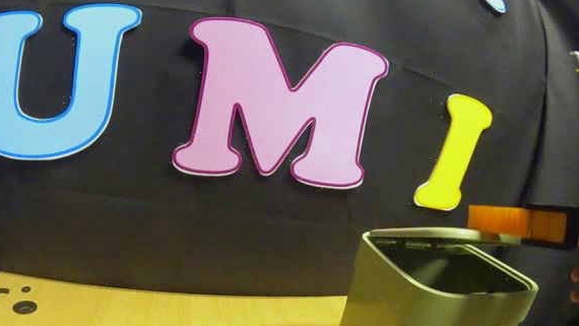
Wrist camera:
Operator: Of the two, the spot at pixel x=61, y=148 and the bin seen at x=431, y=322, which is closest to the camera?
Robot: bin seen at x=431, y=322
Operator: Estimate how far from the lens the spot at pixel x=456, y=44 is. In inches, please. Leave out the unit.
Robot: 23.7
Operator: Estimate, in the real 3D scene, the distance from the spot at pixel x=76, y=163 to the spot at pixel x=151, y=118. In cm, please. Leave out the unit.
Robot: 15.5
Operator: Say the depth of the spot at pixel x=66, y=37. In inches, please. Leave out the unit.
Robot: 15.8
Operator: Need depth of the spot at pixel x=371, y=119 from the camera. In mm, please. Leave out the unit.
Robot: 574
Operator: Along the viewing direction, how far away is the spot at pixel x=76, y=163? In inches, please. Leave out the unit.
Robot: 17.9
